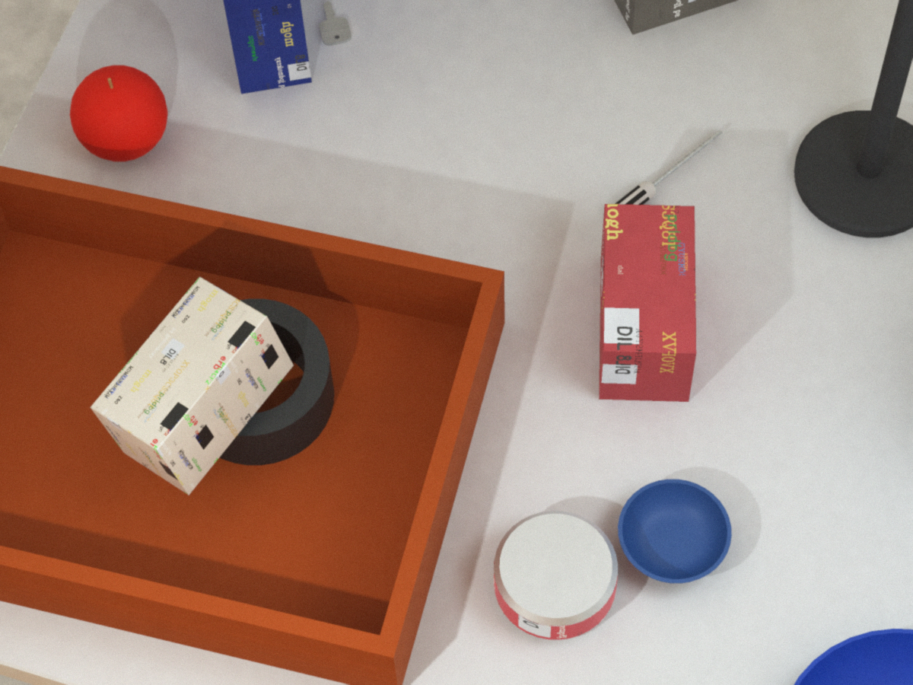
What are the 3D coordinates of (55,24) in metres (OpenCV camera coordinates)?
(-0.488, -0.387, 2.579)

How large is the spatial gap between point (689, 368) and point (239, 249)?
34.1cm

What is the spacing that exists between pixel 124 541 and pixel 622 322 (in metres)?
0.384

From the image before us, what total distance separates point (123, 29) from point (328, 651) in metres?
0.590

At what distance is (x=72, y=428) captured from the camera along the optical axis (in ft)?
5.049

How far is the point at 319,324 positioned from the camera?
1.576 metres

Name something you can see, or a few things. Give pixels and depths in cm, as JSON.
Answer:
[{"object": "screwdriver", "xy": [649, 187], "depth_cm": 161.5}, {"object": "box", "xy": [193, 385], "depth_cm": 141.3}]

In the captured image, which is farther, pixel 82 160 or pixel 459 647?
pixel 82 160

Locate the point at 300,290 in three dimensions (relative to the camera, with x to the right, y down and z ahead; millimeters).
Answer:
(-117, -39, 1587)

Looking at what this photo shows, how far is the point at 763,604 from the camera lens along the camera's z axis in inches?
57.63

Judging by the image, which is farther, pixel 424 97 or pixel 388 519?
pixel 424 97

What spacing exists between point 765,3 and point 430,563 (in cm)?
56.8

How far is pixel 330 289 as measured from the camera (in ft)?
5.163

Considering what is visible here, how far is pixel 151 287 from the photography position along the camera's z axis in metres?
1.595

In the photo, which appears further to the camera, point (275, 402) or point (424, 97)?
point (424, 97)

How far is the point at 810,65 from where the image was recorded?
168.3 centimetres

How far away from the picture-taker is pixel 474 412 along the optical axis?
1513 mm

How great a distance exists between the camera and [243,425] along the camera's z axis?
1.471 meters
